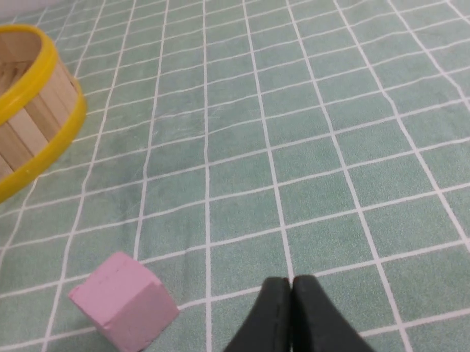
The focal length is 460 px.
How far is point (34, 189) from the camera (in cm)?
38.4
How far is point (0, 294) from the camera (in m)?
0.31
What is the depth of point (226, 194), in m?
0.33
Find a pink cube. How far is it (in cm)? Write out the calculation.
Location: (123, 298)
Opposite edges: (96, 268), (156, 336)
Span in pixels = √((156 - 96)² + (336 - 268)²) = 91 px
True span ≈ 5.0 cm
Distance from the camera = focal length · true span / span in pixels = 460 · 5.0 / 91 = 25.3 cm
